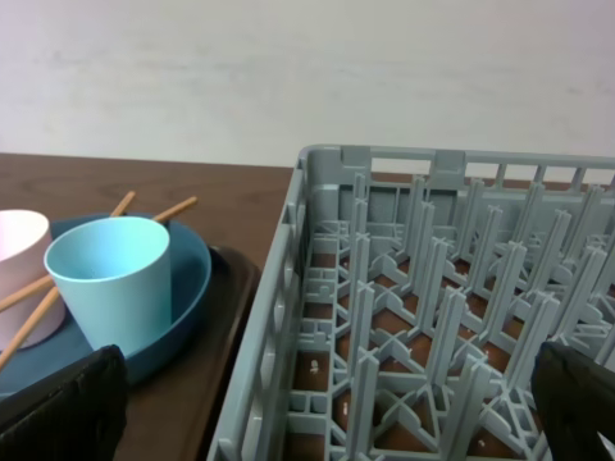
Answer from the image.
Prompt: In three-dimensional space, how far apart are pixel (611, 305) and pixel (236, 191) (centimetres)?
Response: around 42.6 centimeters

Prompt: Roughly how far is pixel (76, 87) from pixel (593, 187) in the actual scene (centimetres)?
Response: around 65.0 centimeters

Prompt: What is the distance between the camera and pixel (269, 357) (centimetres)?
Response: around 21.9 centimeters

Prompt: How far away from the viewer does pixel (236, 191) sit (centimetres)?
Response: around 55.2 centimeters

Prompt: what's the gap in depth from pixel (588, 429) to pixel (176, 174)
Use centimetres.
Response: around 51.8 centimeters

